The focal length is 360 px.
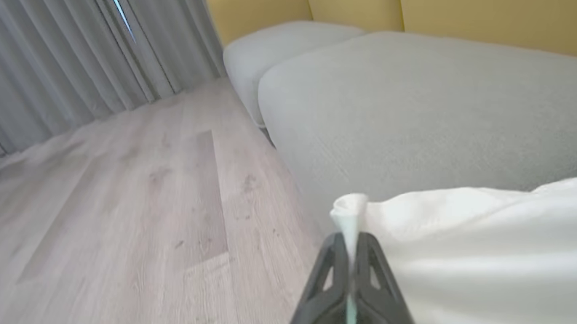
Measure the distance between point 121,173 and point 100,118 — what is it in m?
1.588

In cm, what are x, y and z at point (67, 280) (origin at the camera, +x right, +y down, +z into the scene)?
(-68.9, 37.5, 117.9)

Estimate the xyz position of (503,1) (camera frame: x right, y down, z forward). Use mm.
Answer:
(521, -397, 847)

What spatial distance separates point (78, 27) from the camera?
3048mm

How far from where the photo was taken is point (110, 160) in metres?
2.170

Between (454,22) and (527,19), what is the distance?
302 millimetres

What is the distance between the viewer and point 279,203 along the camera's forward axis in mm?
1177

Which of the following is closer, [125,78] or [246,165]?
[246,165]

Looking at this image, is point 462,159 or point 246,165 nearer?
point 462,159

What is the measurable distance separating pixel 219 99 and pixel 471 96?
7.502ft

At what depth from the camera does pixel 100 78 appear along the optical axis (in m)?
3.188

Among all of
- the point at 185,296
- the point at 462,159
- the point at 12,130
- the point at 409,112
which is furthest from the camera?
the point at 12,130

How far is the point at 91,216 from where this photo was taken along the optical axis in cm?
157.1

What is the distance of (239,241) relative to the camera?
1.060 meters

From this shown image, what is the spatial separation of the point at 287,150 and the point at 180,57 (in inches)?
105.20

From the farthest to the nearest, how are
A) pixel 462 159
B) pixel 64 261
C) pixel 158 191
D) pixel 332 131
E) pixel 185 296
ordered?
pixel 158 191, pixel 64 261, pixel 185 296, pixel 332 131, pixel 462 159

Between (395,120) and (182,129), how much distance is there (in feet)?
6.119

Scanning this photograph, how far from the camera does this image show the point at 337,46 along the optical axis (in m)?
1.230

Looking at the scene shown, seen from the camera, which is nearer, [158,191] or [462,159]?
[462,159]

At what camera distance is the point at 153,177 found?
5.659ft

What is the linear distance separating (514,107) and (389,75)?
32.2cm

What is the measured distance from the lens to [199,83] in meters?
3.363

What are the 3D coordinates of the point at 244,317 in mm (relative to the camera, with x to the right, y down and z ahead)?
(-102, 351, 791)
